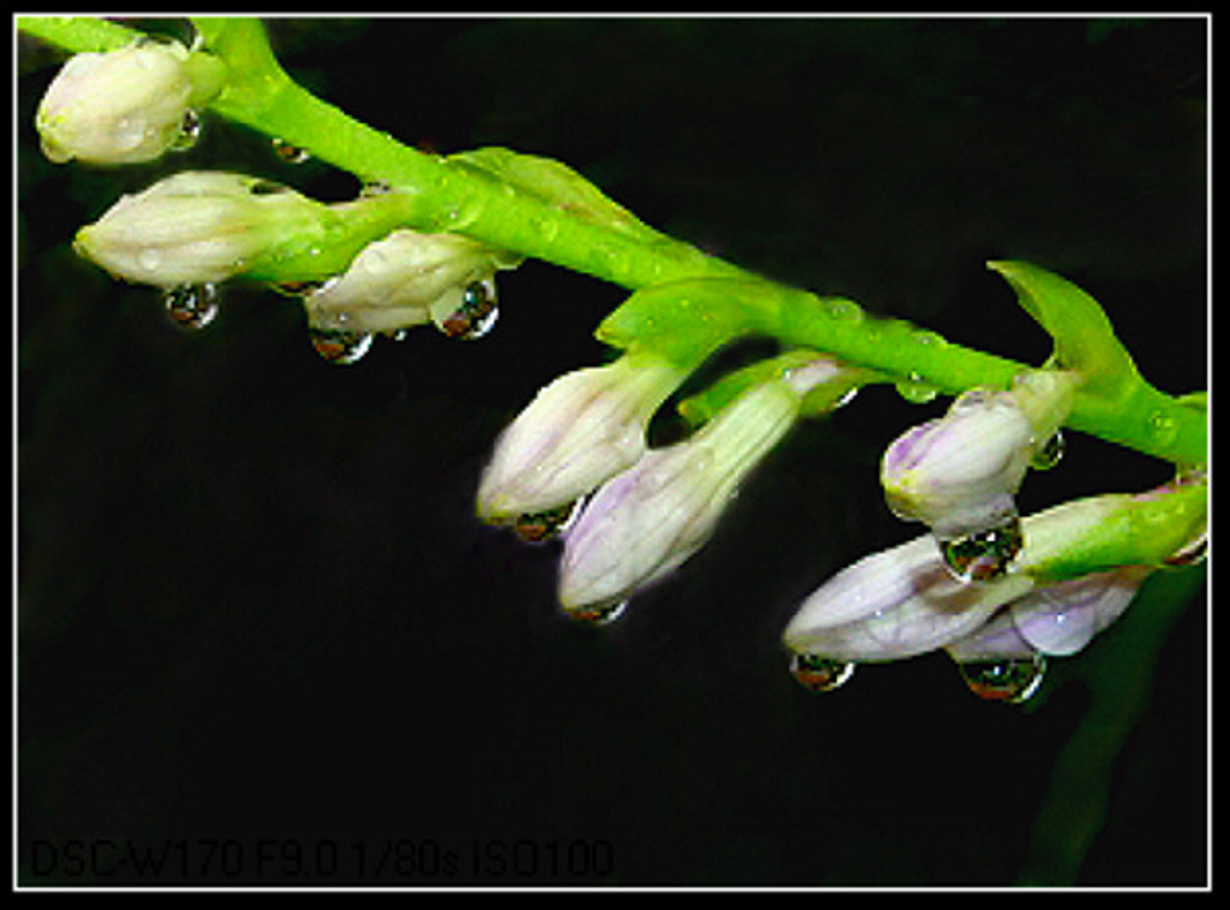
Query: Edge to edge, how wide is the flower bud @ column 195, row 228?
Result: ~0.7 cm
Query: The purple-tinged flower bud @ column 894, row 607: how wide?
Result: ~0.8 cm
